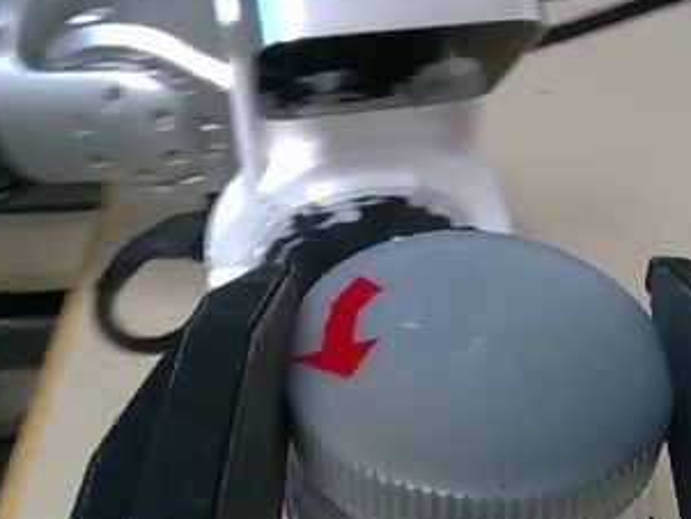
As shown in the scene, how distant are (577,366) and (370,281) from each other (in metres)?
0.029

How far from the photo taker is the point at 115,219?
1.318 feet

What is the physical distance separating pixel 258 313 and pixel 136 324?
263mm

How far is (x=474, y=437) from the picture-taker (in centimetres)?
9.8

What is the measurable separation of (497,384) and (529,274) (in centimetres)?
2.0

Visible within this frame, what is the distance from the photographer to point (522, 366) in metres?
0.103

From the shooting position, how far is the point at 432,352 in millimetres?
105

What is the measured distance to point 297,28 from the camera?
0.132 meters

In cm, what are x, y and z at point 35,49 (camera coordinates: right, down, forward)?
(-7.6, -5.2, 22.5)

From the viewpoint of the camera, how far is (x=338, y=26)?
5.27 inches

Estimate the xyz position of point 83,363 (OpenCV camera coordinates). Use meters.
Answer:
(-0.097, 0.039, 0.341)

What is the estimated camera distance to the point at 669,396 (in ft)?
0.357

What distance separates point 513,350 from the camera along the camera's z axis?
10.5 centimetres

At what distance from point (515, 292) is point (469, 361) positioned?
0.014 meters

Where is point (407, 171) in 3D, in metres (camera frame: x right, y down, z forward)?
(0.012, -0.017, 0.174)

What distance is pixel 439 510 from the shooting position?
9.5cm
